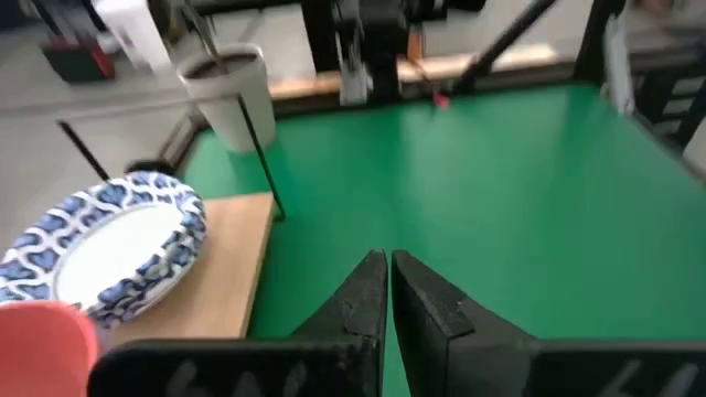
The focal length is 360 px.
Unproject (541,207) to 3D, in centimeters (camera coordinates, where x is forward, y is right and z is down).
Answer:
(42.8, 22.3, 0.7)

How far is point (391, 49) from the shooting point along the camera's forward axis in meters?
0.589

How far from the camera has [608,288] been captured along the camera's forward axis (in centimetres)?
34.1

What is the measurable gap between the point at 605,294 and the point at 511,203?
14.2 cm

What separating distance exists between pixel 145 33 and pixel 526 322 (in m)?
3.880

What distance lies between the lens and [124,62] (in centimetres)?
353.7

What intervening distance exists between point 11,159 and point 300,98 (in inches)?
113.74

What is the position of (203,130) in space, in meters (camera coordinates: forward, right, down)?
(0.677, -0.290, -0.136)

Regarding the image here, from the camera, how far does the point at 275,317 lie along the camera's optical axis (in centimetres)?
36.8

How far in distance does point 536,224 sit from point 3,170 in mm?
3222

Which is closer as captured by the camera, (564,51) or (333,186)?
(333,186)

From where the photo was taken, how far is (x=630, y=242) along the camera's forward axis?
0.376 metres

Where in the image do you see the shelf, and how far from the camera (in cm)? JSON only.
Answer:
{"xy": [226, 259], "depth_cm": 37.6}

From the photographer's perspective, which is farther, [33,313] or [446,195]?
[446,195]

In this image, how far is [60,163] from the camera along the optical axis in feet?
7.688

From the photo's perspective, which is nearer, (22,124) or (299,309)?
(299,309)

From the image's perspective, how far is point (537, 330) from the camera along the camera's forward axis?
32.2 cm

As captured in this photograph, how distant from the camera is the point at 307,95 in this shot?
2.320 feet
